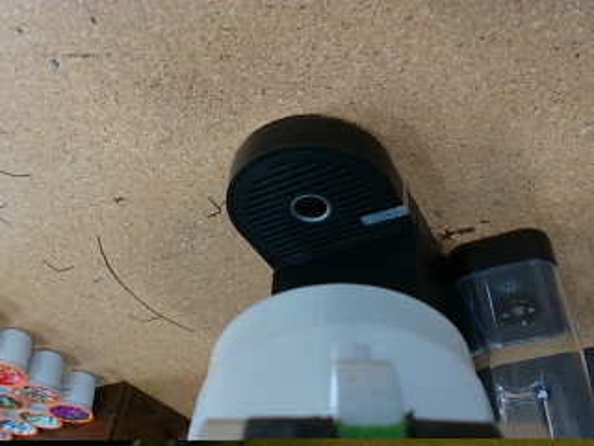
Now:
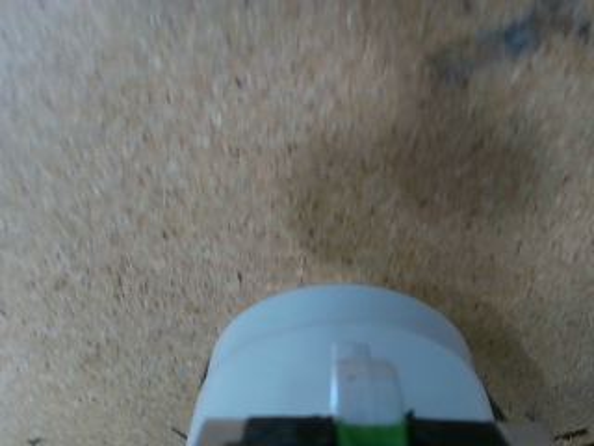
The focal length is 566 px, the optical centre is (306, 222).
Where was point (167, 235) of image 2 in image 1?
[223, 58]
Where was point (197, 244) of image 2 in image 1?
[240, 66]
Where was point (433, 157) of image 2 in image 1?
[383, 23]
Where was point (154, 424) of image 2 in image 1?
[198, 192]
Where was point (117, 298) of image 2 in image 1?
[188, 98]
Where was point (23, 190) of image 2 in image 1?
[143, 19]
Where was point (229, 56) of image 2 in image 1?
out of view
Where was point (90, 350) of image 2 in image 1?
[166, 132]
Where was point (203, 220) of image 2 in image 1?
[245, 50]
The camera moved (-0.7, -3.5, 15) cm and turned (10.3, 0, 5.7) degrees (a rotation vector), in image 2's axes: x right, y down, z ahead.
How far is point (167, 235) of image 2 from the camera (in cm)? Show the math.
In image 1: (223, 58)
Lens distortion: small
Corrected for the turn = (223, 58) rotated by (-10.3, 0, -5.7) degrees = (215, 172)
Disparity in y = 172 - 235 = -63 px
Pixels from centre = 172 - 222 = -50 px
Depth = (focal length · move down - pixels from centre · move ahead) / disparity = (566 · (-3.5) - (-50) · 15) / (-63) = (-1981 - (-750)) / (-63) = -1231 / (-63) = 19.5 cm
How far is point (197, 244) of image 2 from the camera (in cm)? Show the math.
In image 1: (240, 66)
Lens distortion: small
Corrected for the turn = (240, 66) rotated by (-10.3, 0, -5.7) degrees = (232, 178)
Disparity in y = 178 - 244 = -66 px
Pixels from centre = 178 - 222 = -44 px
Depth = (focal length · move down - pixels from centre · move ahead) / disparity = (566 · (-3.5) - (-44) · 15) / (-66) = (-1981 - (-660)) / (-66) = -1321 / (-66) = 20.0 cm
